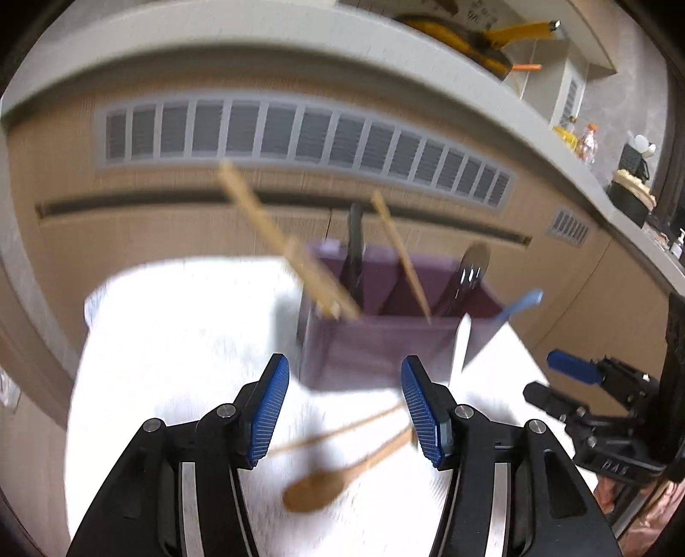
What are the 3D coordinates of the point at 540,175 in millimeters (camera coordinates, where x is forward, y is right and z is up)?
(345, 358, 208)

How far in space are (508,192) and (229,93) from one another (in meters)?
0.426

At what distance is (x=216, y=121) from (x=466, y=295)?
1.056 ft

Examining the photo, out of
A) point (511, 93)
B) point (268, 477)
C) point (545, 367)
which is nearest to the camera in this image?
point (268, 477)

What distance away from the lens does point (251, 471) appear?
158 mm

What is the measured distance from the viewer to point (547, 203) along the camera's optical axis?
39.6 centimetres

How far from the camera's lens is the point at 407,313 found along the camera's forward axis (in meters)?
0.261

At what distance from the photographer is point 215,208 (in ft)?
0.890

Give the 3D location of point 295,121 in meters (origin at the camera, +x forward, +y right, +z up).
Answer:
(0.229, -0.050, 0.173)

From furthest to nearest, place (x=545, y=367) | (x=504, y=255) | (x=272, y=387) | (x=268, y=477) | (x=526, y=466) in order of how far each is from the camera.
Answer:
(x=545, y=367) → (x=504, y=255) → (x=268, y=477) → (x=272, y=387) → (x=526, y=466)

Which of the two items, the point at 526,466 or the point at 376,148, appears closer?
the point at 526,466

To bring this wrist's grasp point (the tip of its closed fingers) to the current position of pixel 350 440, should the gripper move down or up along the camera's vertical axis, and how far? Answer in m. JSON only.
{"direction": "down", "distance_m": 0.094}

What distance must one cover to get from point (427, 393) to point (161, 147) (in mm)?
311

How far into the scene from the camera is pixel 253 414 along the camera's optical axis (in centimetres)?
7.4

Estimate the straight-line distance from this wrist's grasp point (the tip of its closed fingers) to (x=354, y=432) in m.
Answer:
0.117

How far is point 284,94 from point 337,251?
17.2 cm

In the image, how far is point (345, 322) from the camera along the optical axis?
0.167 meters

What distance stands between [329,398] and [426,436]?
0.165 meters

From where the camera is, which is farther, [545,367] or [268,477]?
[545,367]

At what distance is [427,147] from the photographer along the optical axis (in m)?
0.281

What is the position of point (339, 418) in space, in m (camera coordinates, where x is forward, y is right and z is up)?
(0.214, -0.003, -0.114)

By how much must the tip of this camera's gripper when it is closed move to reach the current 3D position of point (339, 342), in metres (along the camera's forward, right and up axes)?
(0.050, -0.002, -0.002)

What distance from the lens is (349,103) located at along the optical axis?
228mm

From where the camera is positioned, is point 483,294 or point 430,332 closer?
point 430,332

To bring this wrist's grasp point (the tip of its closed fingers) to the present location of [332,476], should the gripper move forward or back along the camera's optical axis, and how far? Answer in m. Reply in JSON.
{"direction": "forward", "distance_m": 0.039}

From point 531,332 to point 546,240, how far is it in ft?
1.603

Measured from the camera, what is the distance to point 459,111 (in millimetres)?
254
